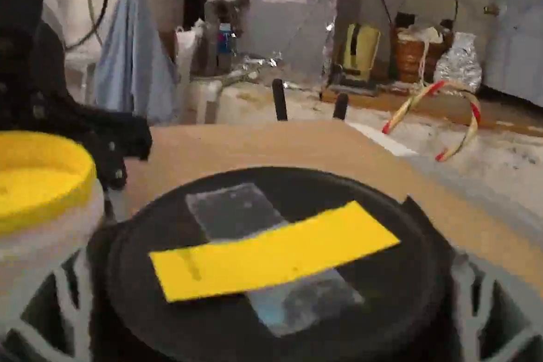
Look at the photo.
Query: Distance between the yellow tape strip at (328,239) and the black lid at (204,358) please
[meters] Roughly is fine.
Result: They're about 0.04 m apart.
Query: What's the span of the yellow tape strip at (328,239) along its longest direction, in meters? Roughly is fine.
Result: Best guess, 0.05 m.
